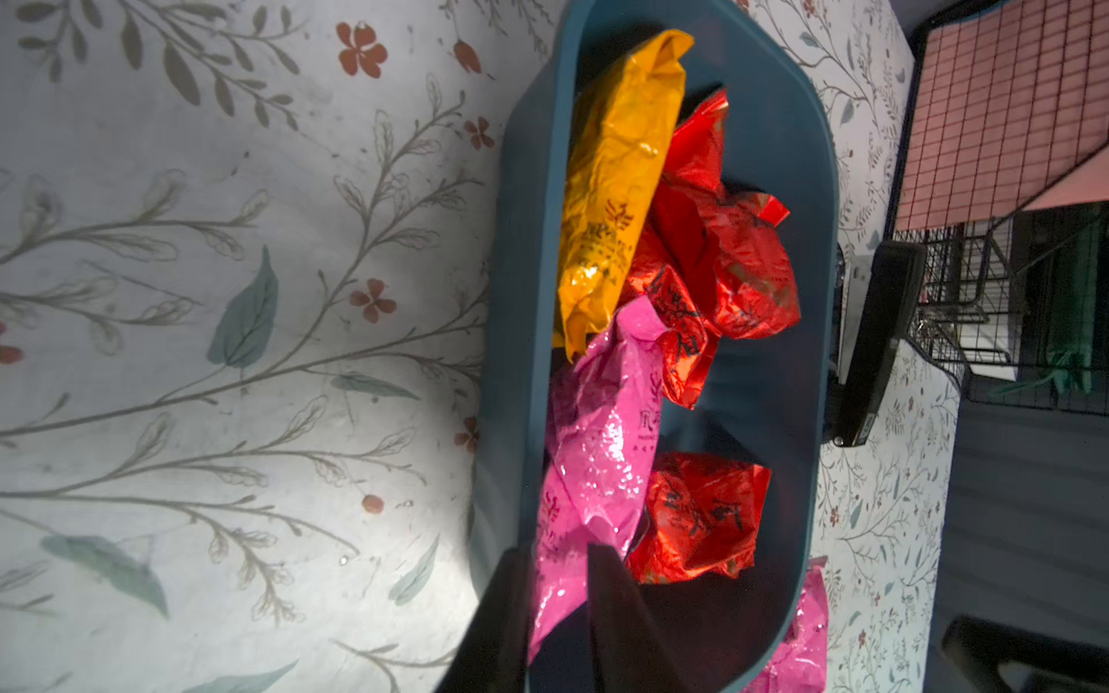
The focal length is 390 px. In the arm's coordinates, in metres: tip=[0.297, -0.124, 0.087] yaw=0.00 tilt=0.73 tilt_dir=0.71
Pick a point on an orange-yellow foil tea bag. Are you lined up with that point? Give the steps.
Orange-yellow foil tea bag: pixel (625, 111)
Where the gripper would land if it went straight down: (450, 477)
Error right in the image ≈ 0.036 m
Error up in the image ≈ 0.120 m
Image right, in the arm's axes = (cos(yaw), sin(yaw)) = (cos(0.00), sin(0.00)) = (1.000, 0.000)
Image up, in the arm's axes = (-sin(yaw), cos(yaw)) = (0.000, 1.000)
Move = error right × image right + error up × image up = 0.036 × (1.000, 0.000) + 0.120 × (0.000, 1.000) = (0.036, 0.120) m
Target = tip + move = (0.297, -0.124) + (0.036, 0.120) = (0.333, -0.004) m
Distance to move = √(0.036² + 0.120²) = 0.125 m
Lined up (within 0.02 m)? 0.125 ≥ 0.02, so no
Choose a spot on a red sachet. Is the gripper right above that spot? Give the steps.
Red sachet: pixel (706, 492)
Where the gripper would land if it went straight down: (450, 477)
Error right in the image ≈ 0.105 m
Error up in the image ≈ -0.014 m
Image right, in the arm's axes = (cos(yaw), sin(yaw)) = (cos(0.00), sin(0.00)) = (1.000, 0.000)
Image up, in the arm's axes = (-sin(yaw), cos(yaw)) = (0.000, 1.000)
Move = error right × image right + error up × image up = 0.105 × (1.000, 0.000) + (-0.014) × (0.000, 1.000) = (0.105, -0.014) m
Target = tip + move = (0.297, -0.124) + (0.105, -0.014) = (0.402, -0.138) m
Distance to move = √(0.105² + (-0.014)²) = 0.106 m
Lined up (within 0.02 m)? 0.106 ≥ 0.02, so no
